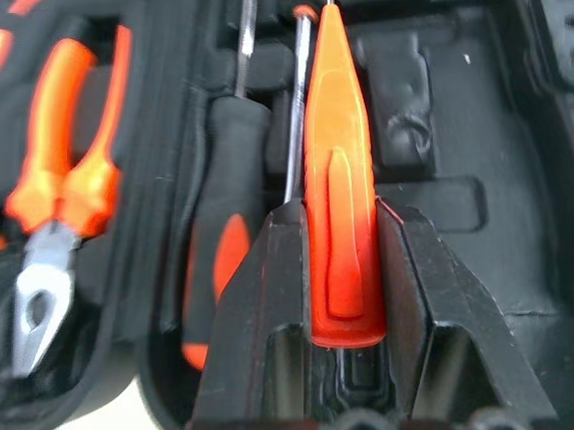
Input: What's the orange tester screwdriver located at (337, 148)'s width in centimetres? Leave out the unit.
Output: 1.6
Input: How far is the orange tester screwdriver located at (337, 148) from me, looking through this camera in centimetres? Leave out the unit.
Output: 9.8
